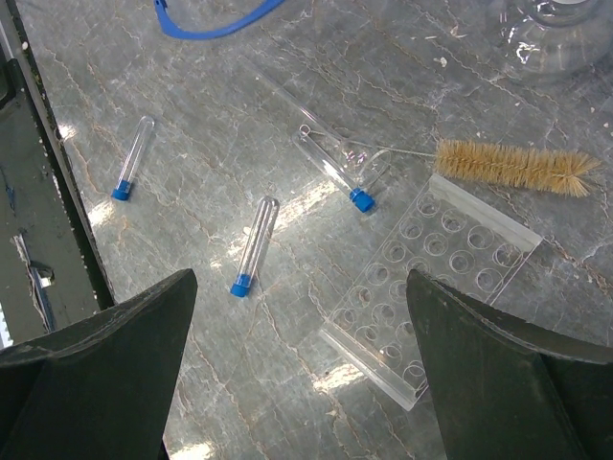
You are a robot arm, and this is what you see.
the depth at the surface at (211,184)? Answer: 33.4 cm.
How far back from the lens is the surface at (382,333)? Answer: 26.8 cm.
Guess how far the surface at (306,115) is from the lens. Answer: 31.3 cm.
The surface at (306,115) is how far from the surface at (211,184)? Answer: 10.3 cm.
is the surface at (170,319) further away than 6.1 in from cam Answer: No.
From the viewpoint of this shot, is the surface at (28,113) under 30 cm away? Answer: No.
